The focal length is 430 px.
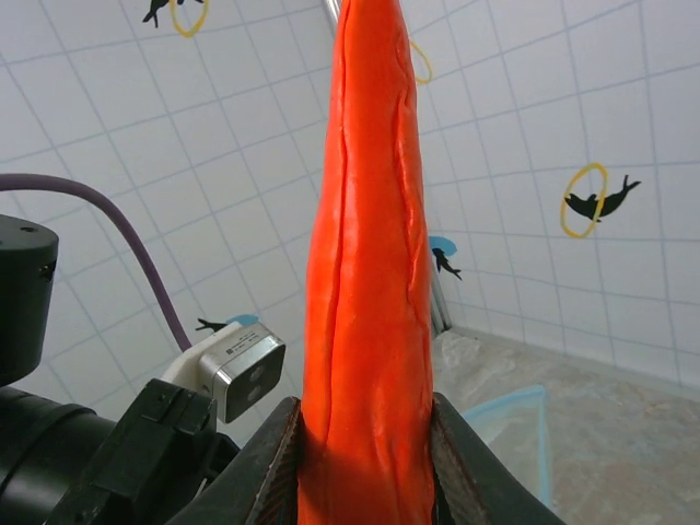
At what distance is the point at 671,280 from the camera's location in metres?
0.503

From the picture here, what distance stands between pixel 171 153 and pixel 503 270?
540 mm

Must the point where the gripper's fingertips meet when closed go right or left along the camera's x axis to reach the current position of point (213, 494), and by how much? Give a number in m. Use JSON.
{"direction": "left", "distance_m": 0.021}

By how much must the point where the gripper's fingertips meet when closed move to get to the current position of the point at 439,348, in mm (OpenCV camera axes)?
(154, 122, 692)

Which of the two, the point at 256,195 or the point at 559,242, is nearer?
the point at 559,242

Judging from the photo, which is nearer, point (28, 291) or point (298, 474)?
point (298, 474)

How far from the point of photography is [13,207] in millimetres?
500

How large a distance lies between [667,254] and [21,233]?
1.950 ft

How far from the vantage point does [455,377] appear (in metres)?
0.692

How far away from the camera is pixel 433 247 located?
0.820m

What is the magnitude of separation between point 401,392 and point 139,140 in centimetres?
60.5

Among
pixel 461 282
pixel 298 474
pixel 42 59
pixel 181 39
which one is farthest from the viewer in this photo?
pixel 461 282

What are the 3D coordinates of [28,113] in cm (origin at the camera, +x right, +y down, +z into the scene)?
(-38.5, -17.8, 50.1)

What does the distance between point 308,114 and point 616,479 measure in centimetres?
64.1

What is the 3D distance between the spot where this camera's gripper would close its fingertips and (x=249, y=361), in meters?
0.135

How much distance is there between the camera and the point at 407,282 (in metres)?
0.077

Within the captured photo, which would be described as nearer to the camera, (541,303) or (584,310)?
(584,310)

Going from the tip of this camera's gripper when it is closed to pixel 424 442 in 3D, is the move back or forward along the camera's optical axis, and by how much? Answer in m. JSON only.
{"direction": "back", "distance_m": 0.022}

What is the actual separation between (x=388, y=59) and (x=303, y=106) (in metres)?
0.654

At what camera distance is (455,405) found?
0.631m

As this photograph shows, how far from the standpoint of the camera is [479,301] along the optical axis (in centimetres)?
78.5

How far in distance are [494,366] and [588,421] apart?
0.175 m

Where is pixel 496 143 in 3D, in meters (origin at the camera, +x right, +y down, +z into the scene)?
(0.203, -0.171, 0.612)

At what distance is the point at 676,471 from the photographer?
0.429 m

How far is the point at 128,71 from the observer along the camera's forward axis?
0.554 m

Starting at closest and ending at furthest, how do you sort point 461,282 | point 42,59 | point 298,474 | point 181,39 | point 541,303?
1. point 298,474
2. point 42,59
3. point 181,39
4. point 541,303
5. point 461,282

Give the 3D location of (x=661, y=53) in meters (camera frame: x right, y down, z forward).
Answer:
(0.302, -0.207, 0.417)
